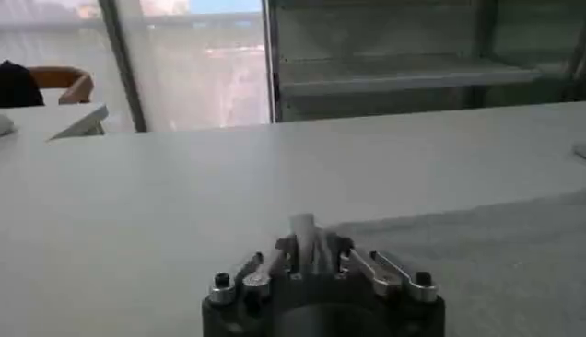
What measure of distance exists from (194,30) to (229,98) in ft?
1.164

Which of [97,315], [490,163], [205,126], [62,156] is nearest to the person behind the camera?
[97,315]

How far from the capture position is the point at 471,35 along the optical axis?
133.9 cm

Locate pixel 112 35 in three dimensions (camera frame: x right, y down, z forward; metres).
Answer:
(-0.845, -0.624, 1.426)

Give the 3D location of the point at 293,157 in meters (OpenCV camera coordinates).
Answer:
(0.000, -0.011, 0.328)

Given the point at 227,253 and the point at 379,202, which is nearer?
the point at 227,253

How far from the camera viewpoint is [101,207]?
258 millimetres

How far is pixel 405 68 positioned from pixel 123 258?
41.50 inches

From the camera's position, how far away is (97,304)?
17.4cm

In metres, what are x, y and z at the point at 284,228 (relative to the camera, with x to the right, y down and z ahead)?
(-0.007, 0.045, 0.228)

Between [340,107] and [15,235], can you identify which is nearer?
[15,235]

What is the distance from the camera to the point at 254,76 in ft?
5.180

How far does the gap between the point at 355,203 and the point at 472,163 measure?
14.4 cm

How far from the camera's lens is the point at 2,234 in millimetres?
233

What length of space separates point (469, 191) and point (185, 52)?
1.538 meters

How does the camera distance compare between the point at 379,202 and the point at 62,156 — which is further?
the point at 62,156

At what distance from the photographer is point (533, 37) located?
116.2 cm

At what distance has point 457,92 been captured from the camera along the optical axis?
4.739 feet

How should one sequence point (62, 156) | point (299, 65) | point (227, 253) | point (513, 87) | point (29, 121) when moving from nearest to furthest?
point (227, 253) → point (62, 156) → point (29, 121) → point (299, 65) → point (513, 87)

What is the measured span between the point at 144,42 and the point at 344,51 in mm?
959

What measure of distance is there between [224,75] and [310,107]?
1.646ft

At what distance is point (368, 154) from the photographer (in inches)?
13.07

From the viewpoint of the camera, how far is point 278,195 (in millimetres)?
265
